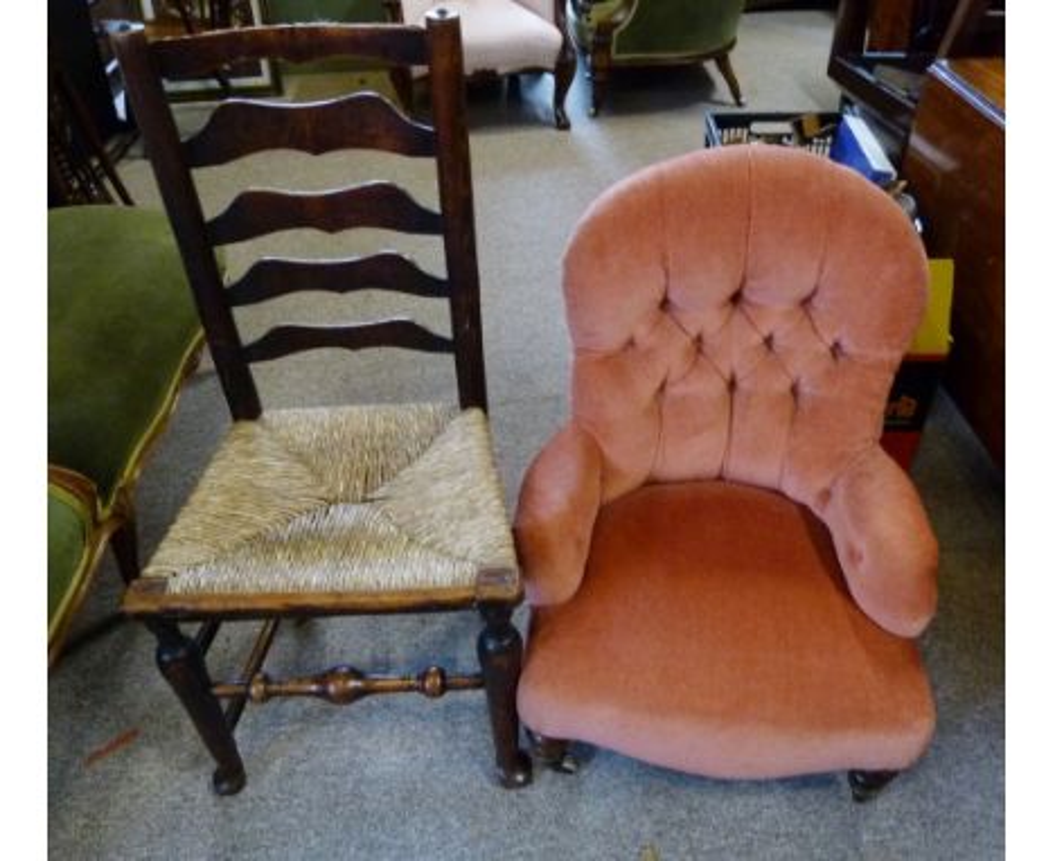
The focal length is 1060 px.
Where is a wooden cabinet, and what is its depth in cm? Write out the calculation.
Pixel: (965, 226)
Edge pixels: (952, 64), (1002, 465)
Size in pixels = sqrt((1002 - 952)^2 + (465 - 64)^2) = 404 px
Actual size ≈ 67.4 cm
Distance from the camera = focal length * actual size / size in pixels = 1060 * 67.4 / 404 = 176.8 cm
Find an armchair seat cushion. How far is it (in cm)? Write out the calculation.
Pixel: (722, 643)
Edge pixels: (537, 607), (929, 697)
Size in pixels = sqrt((929 - 537)^2 + (697 - 607)^2) = 402 px
Actual size ≈ 48.7 cm
Distance from the camera = focal length * actual size / size in pixels = 1060 * 48.7 / 402 = 128.4 cm
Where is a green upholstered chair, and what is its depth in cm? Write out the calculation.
Pixel: (107, 382)
Edge pixels: (52, 657), (129, 210)
Size in pixels = sqrt((129 - 52)^2 + (657 - 210)^2) = 454 px
Actual size ≈ 71.8 cm
Distance from the camera = focal length * actual size / size in pixels = 1060 * 71.8 / 454 = 167.6 cm
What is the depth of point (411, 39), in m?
1.25
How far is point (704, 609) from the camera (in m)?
1.31
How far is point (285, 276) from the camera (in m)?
1.41
